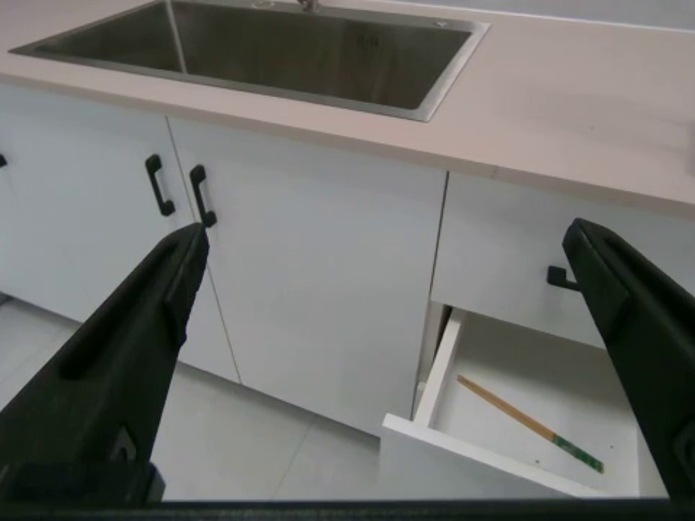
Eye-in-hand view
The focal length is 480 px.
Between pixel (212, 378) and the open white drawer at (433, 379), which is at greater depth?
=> Pixel (212, 378).
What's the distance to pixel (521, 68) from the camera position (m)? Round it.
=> Approx. 0.70 m.
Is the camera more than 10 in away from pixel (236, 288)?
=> Yep.
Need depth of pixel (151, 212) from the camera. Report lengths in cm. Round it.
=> Approx. 77 cm.
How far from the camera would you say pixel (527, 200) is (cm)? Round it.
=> Approx. 51 cm.
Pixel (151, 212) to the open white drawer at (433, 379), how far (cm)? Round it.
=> Approx. 52 cm.
